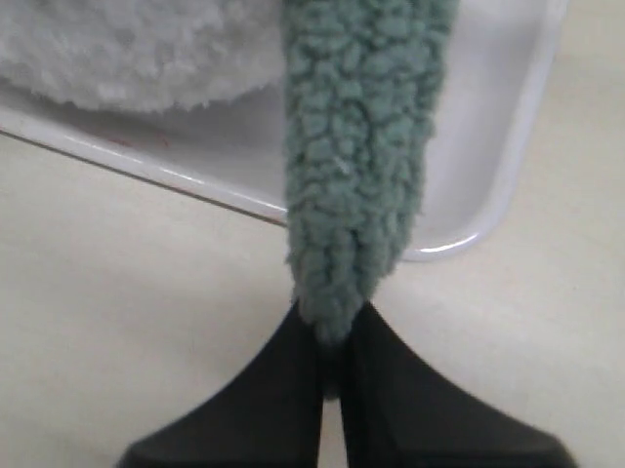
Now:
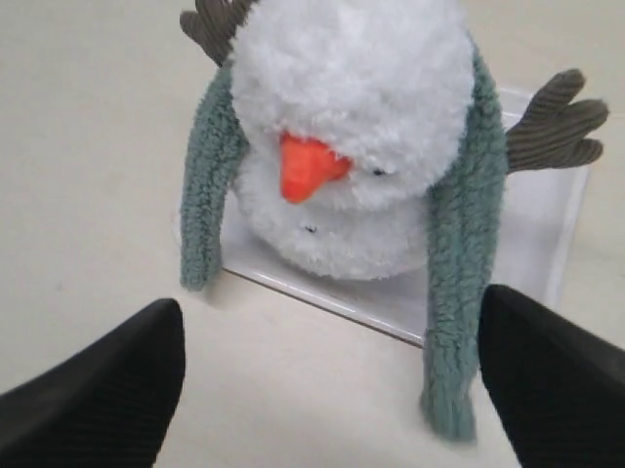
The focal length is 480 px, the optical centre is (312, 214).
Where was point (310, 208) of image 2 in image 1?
out of view
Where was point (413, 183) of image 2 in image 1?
out of view
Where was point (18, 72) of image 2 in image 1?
out of view
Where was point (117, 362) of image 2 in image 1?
on the gripper
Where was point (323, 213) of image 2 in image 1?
out of view
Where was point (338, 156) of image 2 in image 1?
out of view
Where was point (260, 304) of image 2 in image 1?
out of view
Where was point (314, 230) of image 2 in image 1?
out of view
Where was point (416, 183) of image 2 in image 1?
out of view
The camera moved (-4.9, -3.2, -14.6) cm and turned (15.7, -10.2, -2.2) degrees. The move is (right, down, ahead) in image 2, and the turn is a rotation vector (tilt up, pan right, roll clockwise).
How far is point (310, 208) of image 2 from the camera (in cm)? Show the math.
Same point in image 1: out of view, so can't triangulate
Depth by eye ~ 24.5 cm
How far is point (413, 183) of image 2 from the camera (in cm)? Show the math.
Same point in image 1: out of view, so can't triangulate
Depth by eye ~ 20.1 cm
